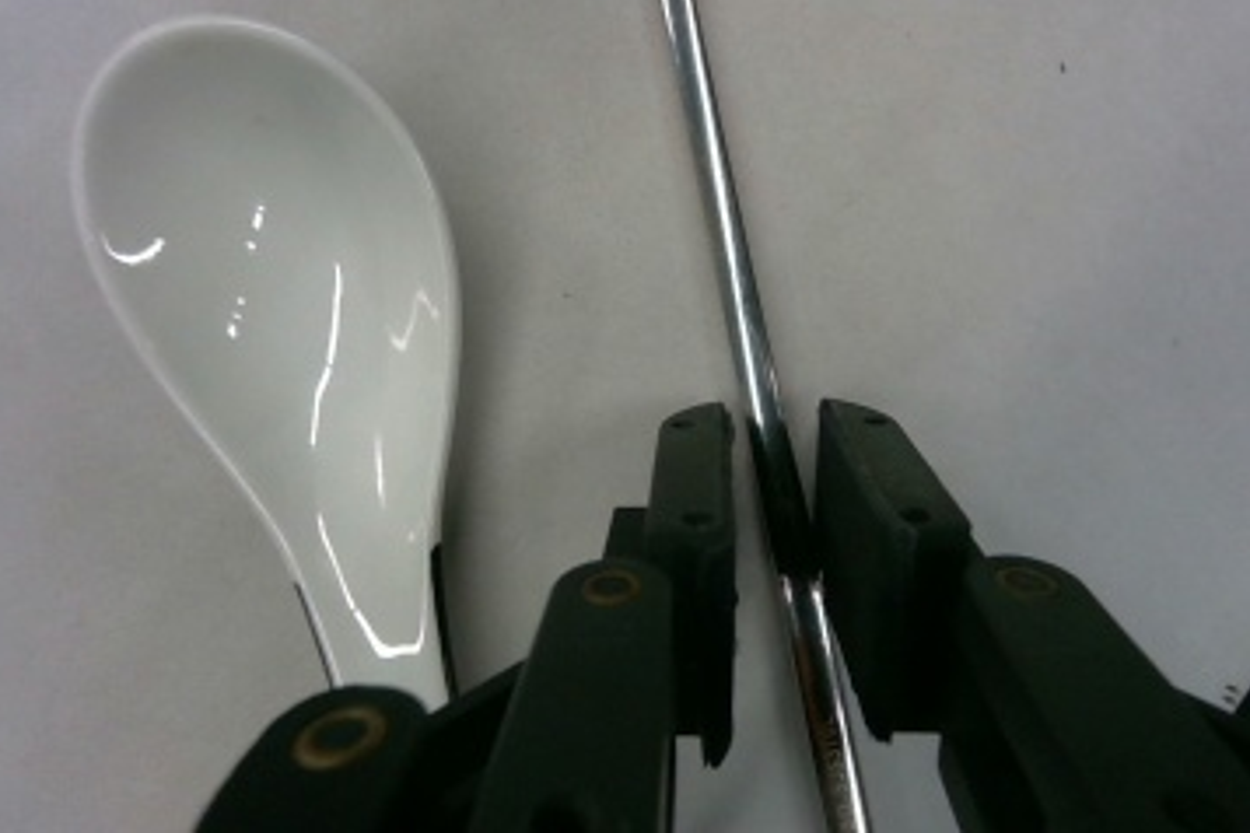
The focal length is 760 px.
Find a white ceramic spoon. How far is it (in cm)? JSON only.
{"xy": [260, 211], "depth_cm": 10.0}
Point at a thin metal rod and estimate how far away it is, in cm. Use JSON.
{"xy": [786, 509], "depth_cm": 9.7}
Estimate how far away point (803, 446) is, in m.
0.112
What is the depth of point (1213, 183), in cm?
11.5
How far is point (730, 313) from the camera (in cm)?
11.1
